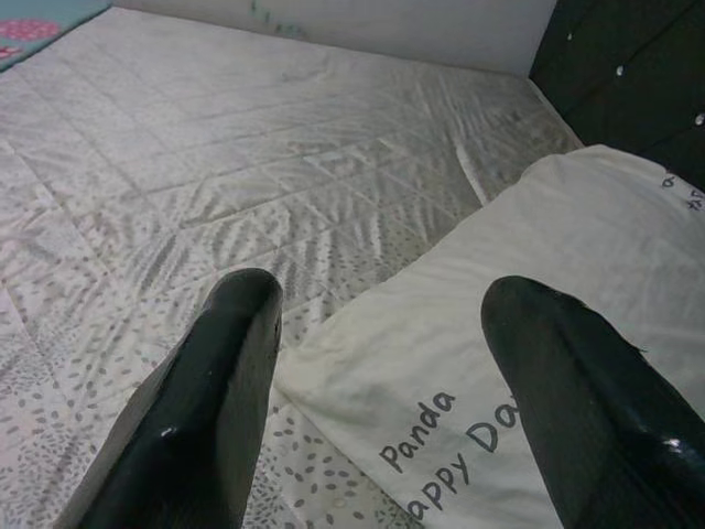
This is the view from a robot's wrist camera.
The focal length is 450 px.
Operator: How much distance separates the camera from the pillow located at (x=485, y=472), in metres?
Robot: 0.347m
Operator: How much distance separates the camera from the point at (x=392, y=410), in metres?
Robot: 0.384m
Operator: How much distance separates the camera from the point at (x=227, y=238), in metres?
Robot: 0.615m
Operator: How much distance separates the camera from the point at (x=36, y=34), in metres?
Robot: 1.016m
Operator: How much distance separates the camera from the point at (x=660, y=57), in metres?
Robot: 0.855m
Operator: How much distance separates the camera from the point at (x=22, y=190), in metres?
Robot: 0.624m
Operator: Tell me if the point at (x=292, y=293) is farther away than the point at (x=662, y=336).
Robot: yep
